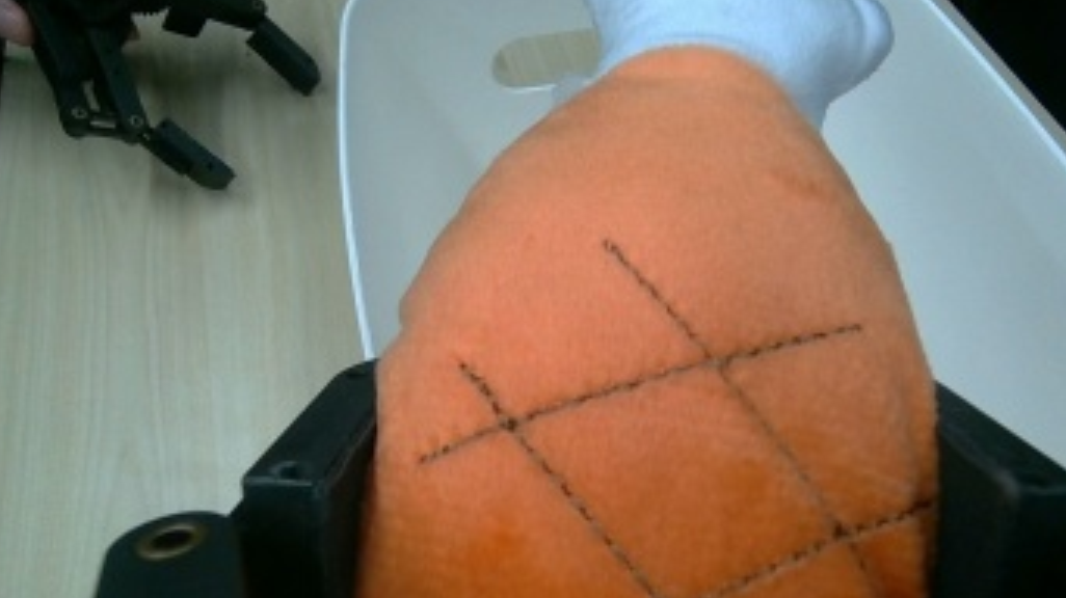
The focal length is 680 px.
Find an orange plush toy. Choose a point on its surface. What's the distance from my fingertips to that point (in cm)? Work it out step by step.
Where the fingertips would meet: pixel (613, 388), depth ~ 11.2 cm
Orange plush toy: pixel (665, 428), depth ~ 6.7 cm
Forward = object depth - fingertip depth = 6.7 - 11.2 = -4.5 cm
Right of the fingertips ~ 0.2 cm
Down from the fingertips ~ 0.1 cm
Distance = sqrt(forward**2 + right**2 + down**2) = sqrt((-4.5)**2 + 0.2**2 + 0.1**2) = 4.5 cm
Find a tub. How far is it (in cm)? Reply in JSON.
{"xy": [412, 163], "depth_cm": 25.2}
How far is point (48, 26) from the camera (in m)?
0.303
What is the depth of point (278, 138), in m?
0.384
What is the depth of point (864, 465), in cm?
6.8
